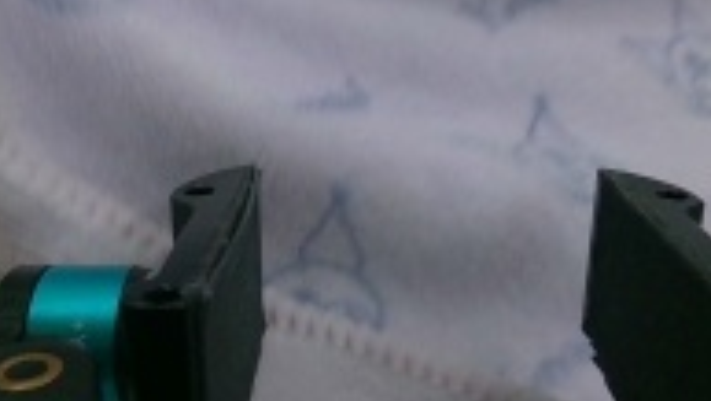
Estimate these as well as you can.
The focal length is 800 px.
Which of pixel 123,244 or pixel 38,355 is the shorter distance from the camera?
pixel 38,355
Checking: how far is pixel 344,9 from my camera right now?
13.7 cm
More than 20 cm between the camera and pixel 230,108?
no
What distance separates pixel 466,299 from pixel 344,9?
5.7 cm
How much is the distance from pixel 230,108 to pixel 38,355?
4.8 cm
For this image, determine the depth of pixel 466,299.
10.9 cm
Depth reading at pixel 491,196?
11.5 cm
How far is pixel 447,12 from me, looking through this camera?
14.9 cm
